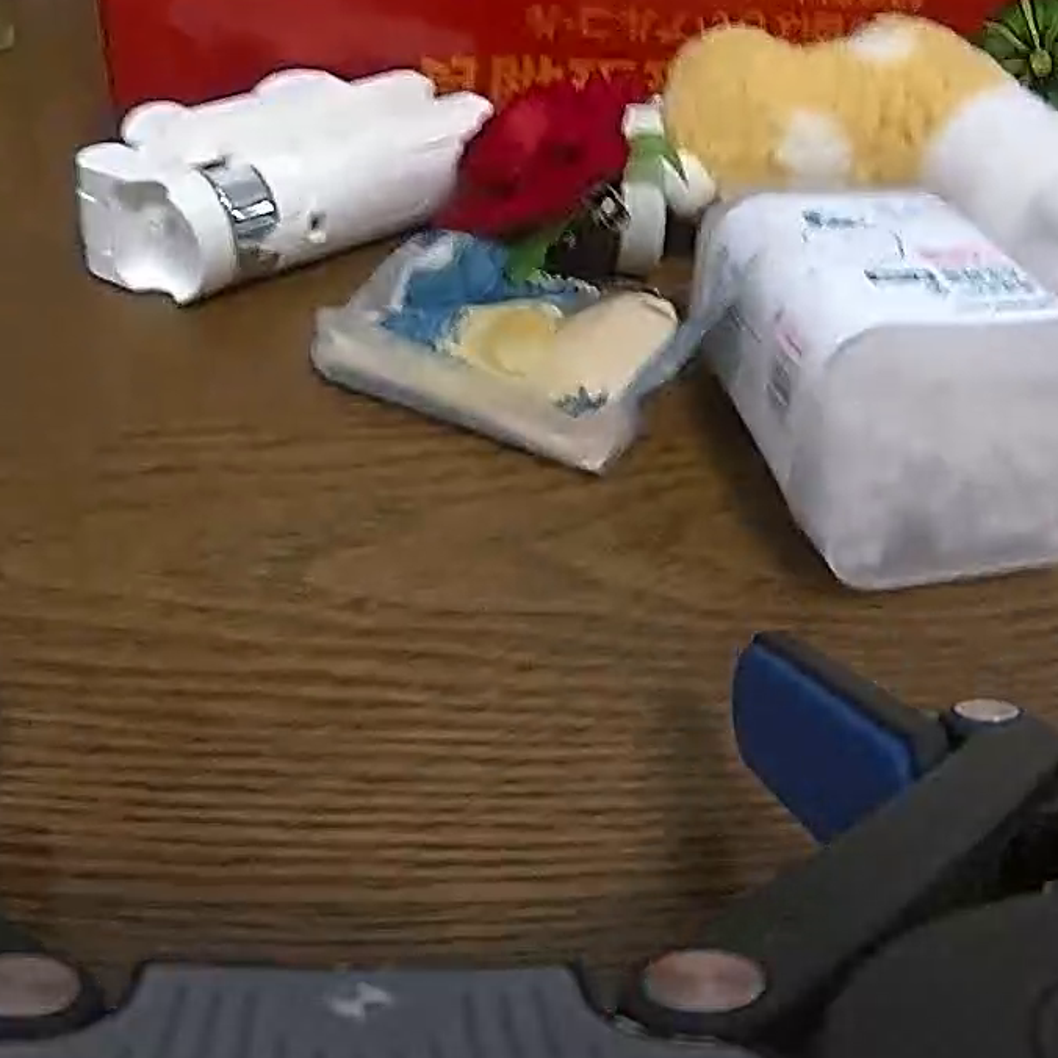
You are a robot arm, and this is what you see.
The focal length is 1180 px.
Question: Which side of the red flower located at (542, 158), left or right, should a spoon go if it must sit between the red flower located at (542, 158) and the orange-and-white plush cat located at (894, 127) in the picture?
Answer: Right

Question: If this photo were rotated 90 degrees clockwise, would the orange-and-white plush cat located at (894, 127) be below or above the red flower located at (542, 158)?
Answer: Below

